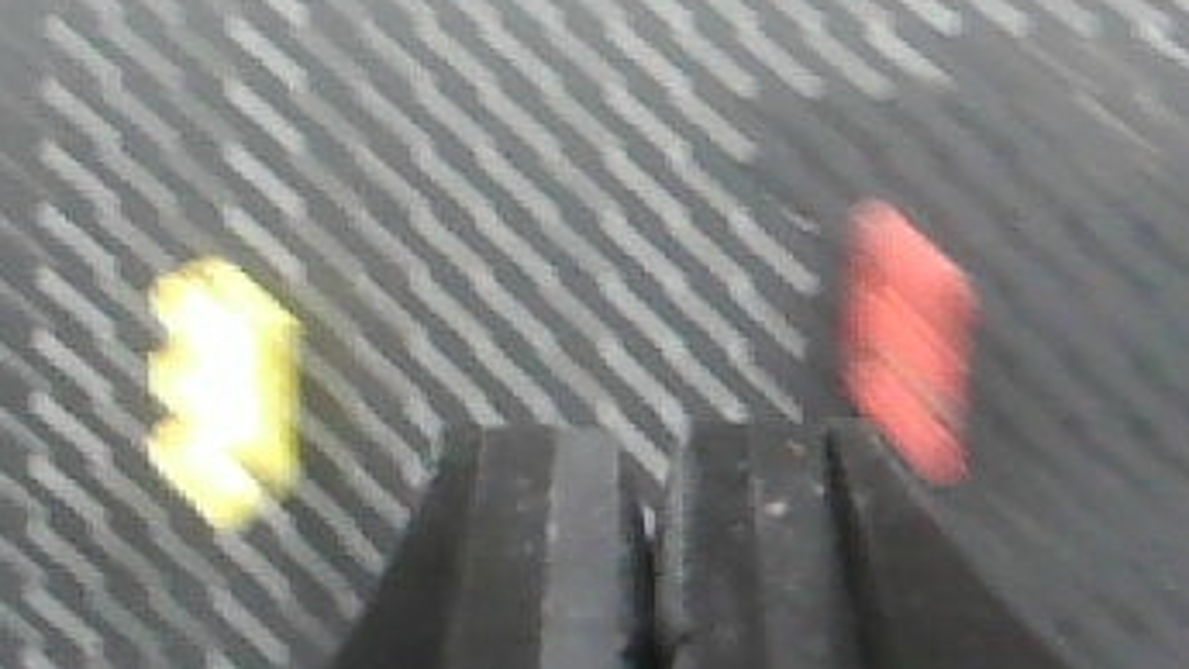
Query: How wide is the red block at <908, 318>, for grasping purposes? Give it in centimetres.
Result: Maybe 3 cm.
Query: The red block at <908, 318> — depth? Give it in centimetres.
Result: 40 cm or so.
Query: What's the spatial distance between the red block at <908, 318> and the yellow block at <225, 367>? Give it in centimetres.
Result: It's about 16 cm.
